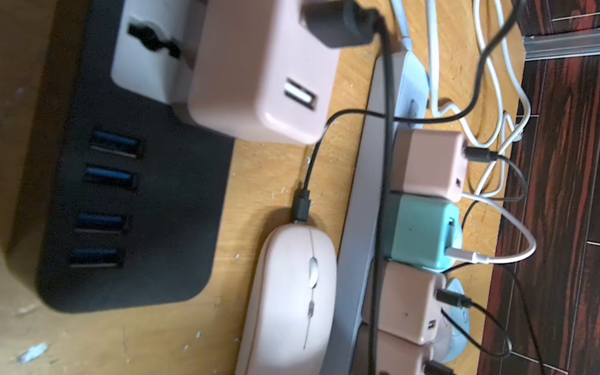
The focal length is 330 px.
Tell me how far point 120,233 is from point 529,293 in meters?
0.686

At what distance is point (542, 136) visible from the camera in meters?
0.571

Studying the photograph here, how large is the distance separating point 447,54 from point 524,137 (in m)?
0.404

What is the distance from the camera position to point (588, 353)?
0.478m

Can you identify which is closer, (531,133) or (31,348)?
(31,348)

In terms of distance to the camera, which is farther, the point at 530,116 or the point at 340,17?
the point at 530,116

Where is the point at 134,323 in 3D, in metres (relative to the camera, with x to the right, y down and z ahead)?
(-0.064, 0.052, 0.145)

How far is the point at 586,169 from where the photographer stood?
0.514 meters

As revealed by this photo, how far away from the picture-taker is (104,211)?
10.4cm

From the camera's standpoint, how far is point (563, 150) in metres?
0.543

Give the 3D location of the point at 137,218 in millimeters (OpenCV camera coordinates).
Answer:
(-47, 9, 110)

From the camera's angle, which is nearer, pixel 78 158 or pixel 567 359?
pixel 78 158

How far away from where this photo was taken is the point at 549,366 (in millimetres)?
516

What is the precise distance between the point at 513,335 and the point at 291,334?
603 mm

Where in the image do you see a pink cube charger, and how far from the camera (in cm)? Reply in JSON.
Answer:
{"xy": [258, 56], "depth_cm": 9.0}

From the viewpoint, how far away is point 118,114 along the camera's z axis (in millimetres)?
104

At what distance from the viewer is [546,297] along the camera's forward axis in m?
0.533

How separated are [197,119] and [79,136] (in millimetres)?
29
